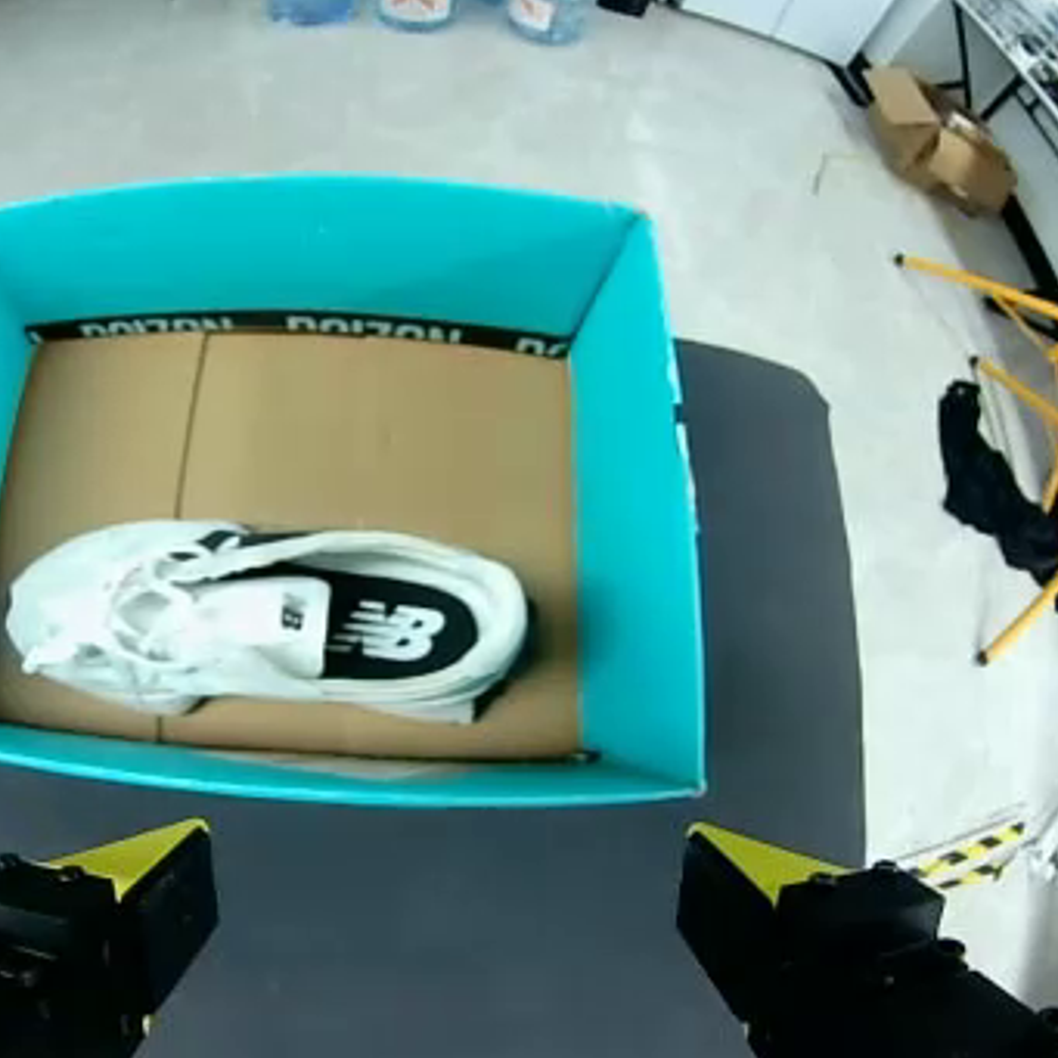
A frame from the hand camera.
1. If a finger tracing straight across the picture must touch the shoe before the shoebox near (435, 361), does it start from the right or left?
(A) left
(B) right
(A)
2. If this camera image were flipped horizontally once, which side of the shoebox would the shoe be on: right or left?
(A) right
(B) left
(A)
